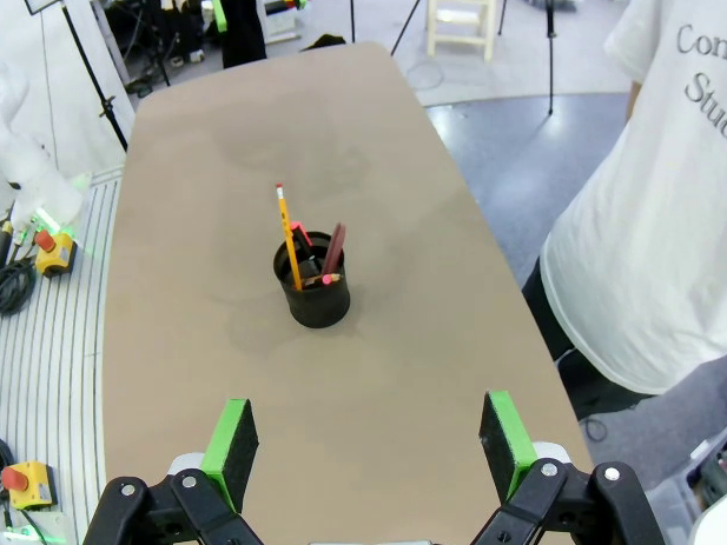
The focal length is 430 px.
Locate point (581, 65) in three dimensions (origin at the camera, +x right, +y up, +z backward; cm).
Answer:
(156.0, 150.0, -254.8)

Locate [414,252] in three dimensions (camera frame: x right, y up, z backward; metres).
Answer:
(0.072, 0.028, -0.603)

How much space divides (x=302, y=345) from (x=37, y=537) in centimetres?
59.3

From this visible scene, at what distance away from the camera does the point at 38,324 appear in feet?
2.346

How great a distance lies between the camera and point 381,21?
2.801 meters

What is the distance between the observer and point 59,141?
1.522 m

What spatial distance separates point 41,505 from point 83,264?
20.00 inches

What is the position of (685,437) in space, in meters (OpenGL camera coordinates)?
(1.225, -0.615, -1.208)

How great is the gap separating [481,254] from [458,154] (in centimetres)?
159.3

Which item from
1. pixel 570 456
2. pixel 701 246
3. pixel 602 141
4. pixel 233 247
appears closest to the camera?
pixel 701 246

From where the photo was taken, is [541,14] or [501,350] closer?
[501,350]

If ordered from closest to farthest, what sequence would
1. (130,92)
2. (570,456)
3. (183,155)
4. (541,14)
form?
1. (570,456)
2. (183,155)
3. (130,92)
4. (541,14)

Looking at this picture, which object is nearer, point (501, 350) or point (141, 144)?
point (501, 350)

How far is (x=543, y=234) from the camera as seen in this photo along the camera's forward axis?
1.762 meters

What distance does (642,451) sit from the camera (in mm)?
1206

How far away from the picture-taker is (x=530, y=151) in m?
2.053

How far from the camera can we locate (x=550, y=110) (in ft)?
7.383

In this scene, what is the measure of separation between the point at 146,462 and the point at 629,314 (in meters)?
0.653

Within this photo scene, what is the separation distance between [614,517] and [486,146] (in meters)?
2.204

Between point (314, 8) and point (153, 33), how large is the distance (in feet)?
4.281

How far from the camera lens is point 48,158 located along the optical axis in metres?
0.751

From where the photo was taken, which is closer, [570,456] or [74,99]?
[570,456]

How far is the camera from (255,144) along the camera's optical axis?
29.48 inches
